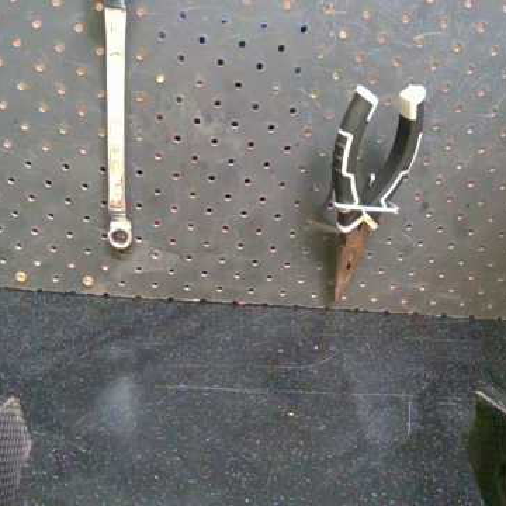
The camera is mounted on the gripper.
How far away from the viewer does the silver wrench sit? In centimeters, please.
34.9
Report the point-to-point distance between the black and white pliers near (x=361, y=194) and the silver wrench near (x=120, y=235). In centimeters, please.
18.4
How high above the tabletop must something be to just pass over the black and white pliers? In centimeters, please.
18.3
